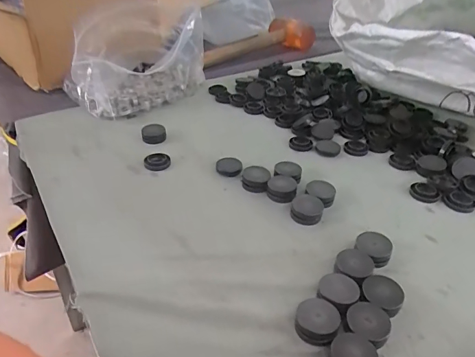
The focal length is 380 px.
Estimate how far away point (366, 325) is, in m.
0.294
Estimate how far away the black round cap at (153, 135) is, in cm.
53.1
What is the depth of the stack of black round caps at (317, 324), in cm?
30.1
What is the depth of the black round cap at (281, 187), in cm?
43.7
